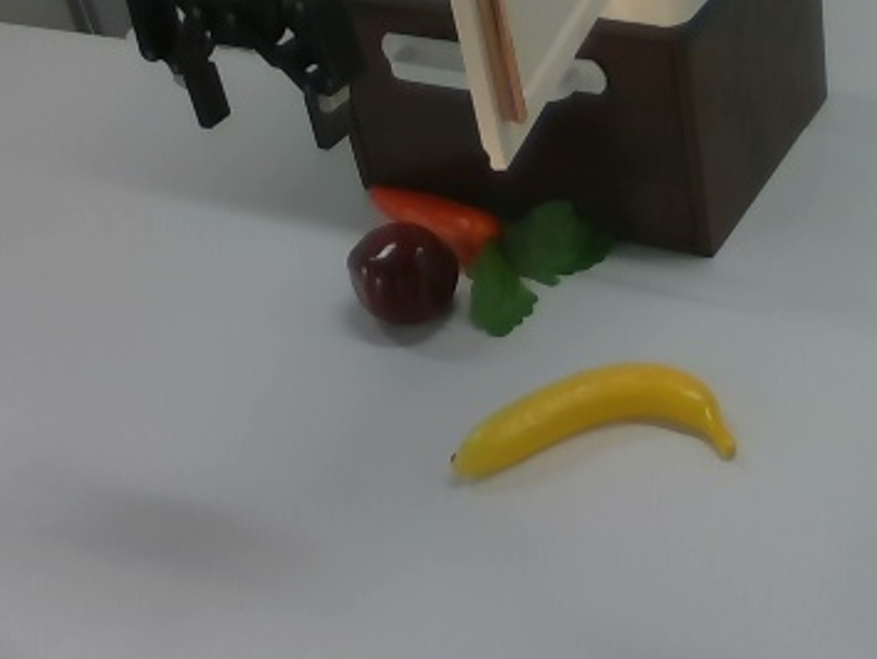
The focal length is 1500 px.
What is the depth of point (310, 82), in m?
0.851
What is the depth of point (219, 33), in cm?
86.7
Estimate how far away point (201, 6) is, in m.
0.854
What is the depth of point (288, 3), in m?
0.836
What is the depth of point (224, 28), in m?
0.862
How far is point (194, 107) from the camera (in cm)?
91.5
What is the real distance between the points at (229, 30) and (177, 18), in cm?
6.6
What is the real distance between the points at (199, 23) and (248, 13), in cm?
3.4
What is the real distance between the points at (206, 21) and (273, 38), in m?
0.042
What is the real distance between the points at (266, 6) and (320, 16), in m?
0.034
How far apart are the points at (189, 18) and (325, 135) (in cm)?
10.1
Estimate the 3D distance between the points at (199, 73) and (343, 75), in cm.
11.8
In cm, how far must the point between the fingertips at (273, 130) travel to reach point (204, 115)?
4.6
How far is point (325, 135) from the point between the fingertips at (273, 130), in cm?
5.0
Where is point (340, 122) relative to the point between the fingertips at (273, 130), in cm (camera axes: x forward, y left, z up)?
-3.0, -4.6, 0.3
